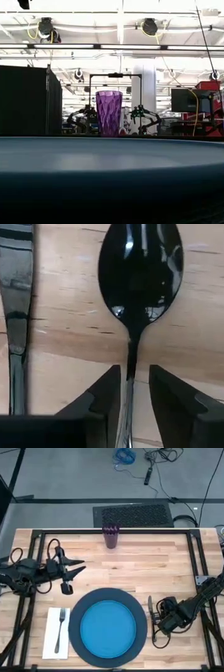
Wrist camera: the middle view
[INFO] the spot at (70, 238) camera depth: 103 mm
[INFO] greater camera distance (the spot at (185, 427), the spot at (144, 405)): The spot at (144, 405)
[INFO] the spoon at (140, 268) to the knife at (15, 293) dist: 70 mm
